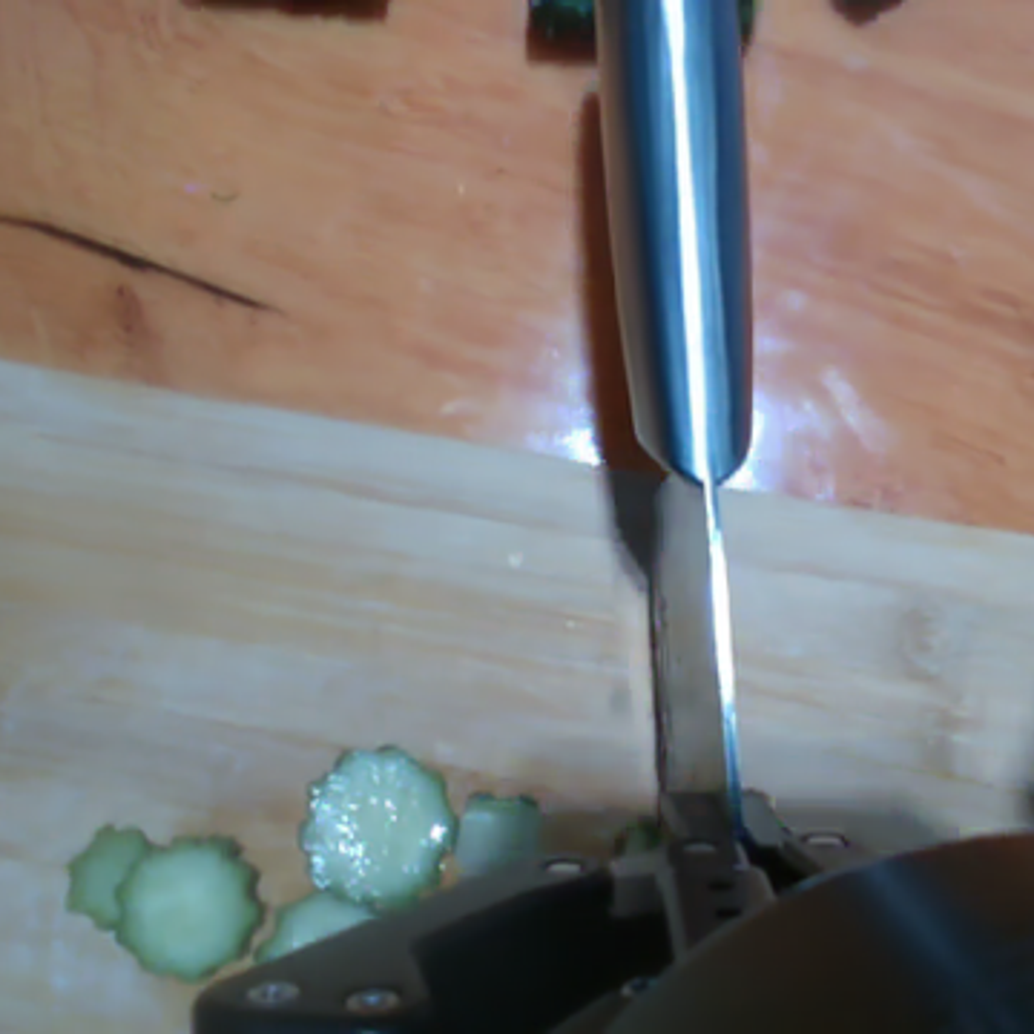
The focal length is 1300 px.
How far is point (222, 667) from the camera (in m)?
0.298
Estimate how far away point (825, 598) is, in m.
0.288
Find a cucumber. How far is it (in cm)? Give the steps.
Pixel: (377, 831)
Edge pixels: (360, 904), (396, 750)
Apparent size = √((396 − 360)² + (904 − 750)²) = 158 px
Actual size ≈ 3.4 cm
Distance from the camera = focal length × actual size / apparent size = 1300 × 3.4 / 158 = 28.0 cm
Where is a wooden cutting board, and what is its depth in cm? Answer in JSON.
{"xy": [110, 593], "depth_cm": 30.1}
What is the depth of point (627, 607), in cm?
29.1
